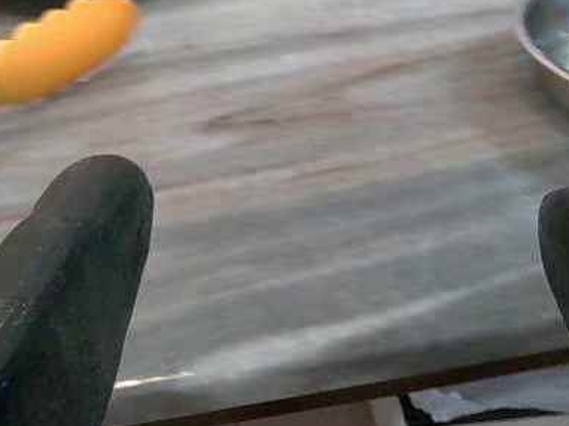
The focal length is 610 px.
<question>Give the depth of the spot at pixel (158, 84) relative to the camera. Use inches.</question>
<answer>11.3 in.</answer>
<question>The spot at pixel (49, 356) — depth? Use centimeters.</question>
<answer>6.6 cm.</answer>
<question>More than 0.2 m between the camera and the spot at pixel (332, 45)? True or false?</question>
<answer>True.</answer>
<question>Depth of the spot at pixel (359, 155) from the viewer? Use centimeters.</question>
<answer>23.8 cm.</answer>
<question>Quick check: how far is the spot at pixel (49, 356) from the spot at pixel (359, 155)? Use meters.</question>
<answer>0.184 m.</answer>
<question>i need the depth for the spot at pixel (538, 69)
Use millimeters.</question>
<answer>242 mm.</answer>
